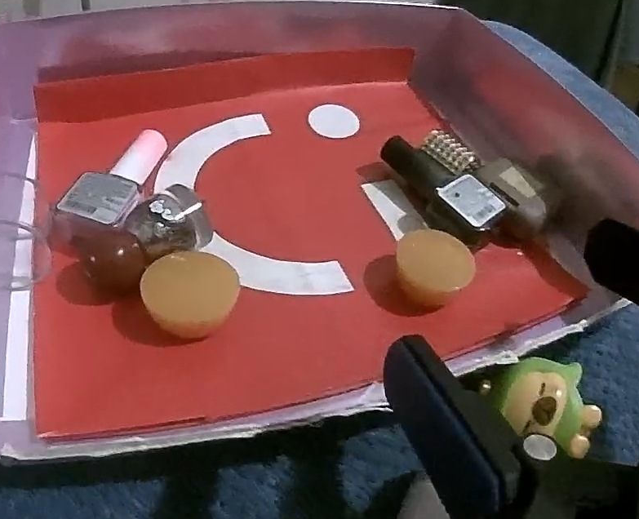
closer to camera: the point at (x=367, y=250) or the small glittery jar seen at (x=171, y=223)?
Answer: The small glittery jar seen at (x=171, y=223)
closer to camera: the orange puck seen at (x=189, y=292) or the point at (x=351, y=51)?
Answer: The orange puck seen at (x=189, y=292)
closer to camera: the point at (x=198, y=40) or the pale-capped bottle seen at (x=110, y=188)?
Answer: The pale-capped bottle seen at (x=110, y=188)
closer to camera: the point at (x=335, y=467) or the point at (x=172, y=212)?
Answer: The point at (x=335, y=467)
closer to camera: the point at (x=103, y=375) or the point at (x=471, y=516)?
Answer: The point at (x=471, y=516)
